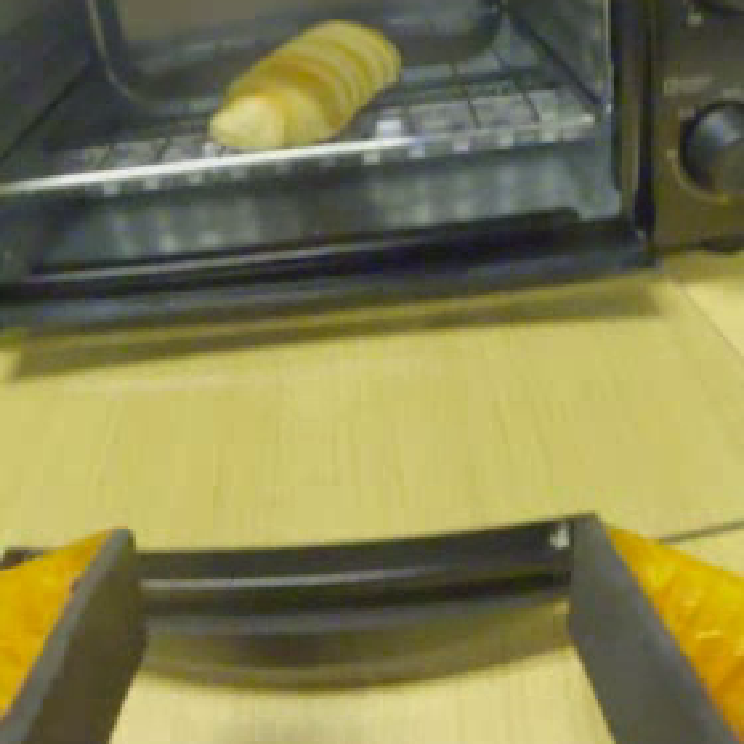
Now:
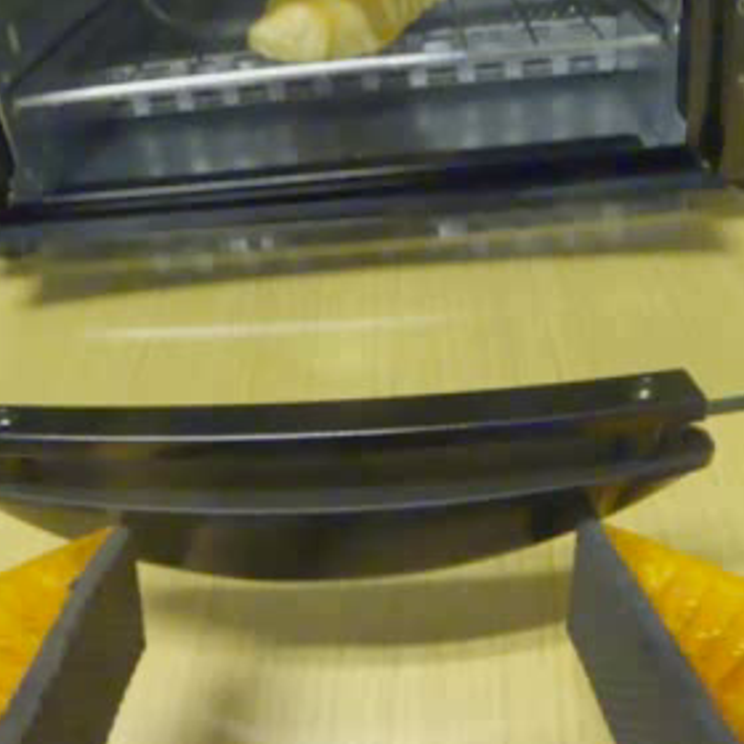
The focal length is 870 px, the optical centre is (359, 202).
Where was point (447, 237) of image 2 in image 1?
[402, 308]
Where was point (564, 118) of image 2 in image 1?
[510, 189]
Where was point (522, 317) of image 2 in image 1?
[470, 380]
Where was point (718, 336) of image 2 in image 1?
[652, 399]
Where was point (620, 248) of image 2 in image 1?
[562, 314]
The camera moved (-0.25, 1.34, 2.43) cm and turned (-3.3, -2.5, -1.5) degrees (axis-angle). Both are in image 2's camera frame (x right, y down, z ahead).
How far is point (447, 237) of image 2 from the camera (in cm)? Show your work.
Same point in image 1: (402, 308)
Lens distortion: too large to triangulate
Depth ≈ 33.0 cm
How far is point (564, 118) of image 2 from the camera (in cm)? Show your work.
Same point in image 1: (510, 189)
Lens distortion: too large to triangulate
Depth ≈ 32.6 cm
